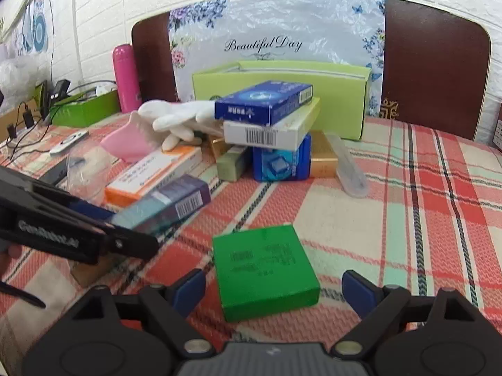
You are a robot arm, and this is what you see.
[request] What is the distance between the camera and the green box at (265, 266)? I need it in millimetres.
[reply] Around 152 mm.
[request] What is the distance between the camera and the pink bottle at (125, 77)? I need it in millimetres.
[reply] Around 539 mm.
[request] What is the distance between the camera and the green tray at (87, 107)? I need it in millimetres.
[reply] Around 503 mm.
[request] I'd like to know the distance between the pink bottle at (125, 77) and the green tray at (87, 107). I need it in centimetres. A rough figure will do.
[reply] Looks like 13 cm.
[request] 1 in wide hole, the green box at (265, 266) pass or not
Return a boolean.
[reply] false
